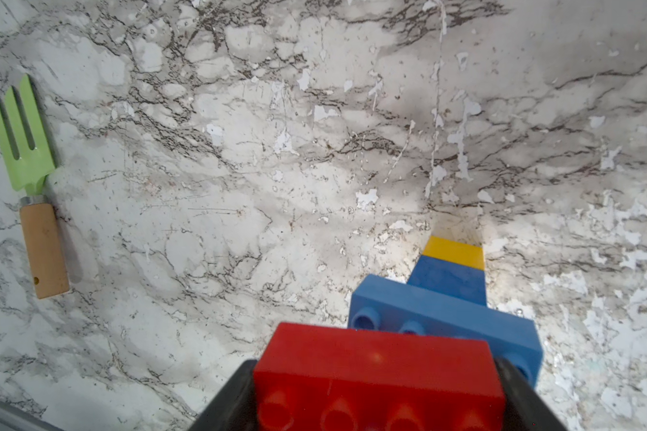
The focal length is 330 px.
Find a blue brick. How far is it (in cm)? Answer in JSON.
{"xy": [394, 307], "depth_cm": 10.4}
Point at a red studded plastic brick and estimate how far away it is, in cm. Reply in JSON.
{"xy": [378, 406], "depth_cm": 7.1}
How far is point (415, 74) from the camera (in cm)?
19.4
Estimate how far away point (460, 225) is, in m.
0.197
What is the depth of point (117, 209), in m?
0.286
